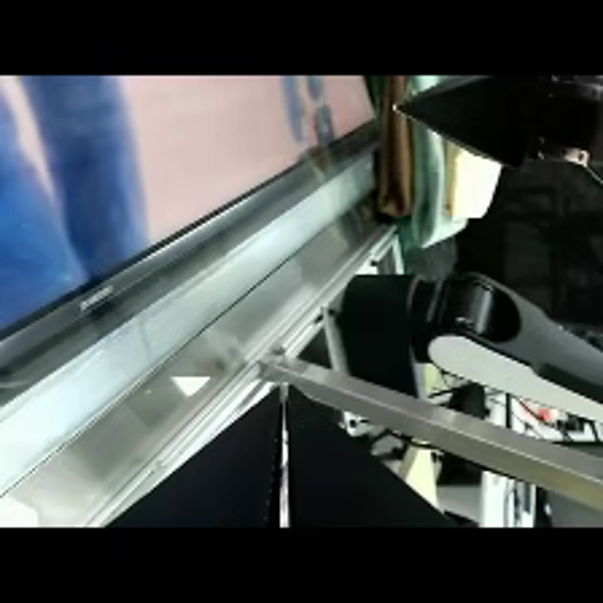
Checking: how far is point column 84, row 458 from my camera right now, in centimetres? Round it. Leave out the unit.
37

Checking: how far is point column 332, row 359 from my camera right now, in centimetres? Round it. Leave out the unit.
64

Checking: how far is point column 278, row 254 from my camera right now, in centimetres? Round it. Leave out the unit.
58

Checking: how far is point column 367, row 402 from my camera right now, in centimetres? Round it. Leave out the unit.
45

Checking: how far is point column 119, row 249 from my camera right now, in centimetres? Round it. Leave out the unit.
41

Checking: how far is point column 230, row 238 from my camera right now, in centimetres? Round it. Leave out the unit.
52

